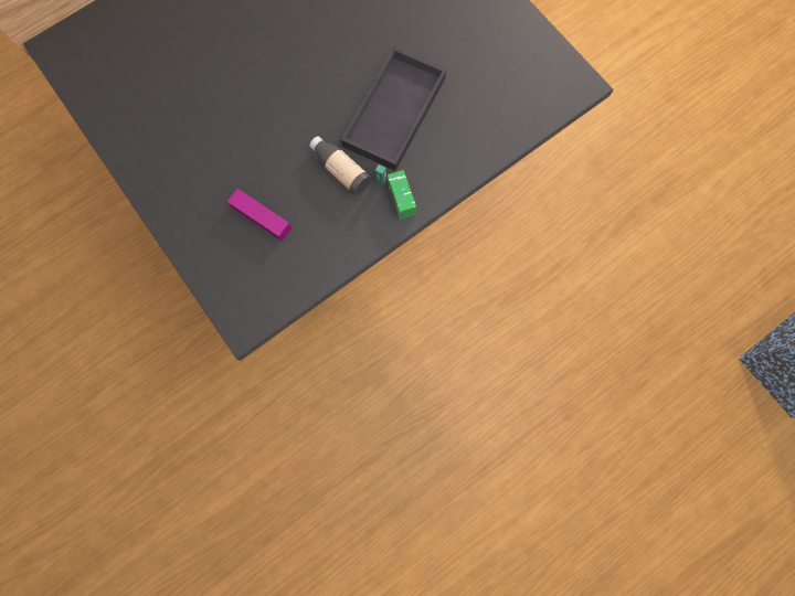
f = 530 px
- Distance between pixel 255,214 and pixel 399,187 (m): 0.308 m
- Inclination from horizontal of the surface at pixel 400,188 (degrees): 1 deg
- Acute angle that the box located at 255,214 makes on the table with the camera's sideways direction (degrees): 34 deg
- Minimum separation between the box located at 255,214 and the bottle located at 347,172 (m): 0.143 m
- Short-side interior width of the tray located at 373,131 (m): 0.119 m
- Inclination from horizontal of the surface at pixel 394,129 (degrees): 0 deg
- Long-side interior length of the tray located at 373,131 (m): 0.242 m
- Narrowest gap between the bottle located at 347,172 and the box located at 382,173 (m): 0.010 m
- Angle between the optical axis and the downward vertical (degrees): 12 deg
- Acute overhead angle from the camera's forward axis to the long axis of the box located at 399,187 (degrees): 15 deg
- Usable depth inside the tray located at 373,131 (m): 0.026 m
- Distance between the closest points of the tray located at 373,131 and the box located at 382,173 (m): 0.028 m
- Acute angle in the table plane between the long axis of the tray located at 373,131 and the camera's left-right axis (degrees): 64 deg
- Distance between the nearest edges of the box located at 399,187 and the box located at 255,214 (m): 0.227 m
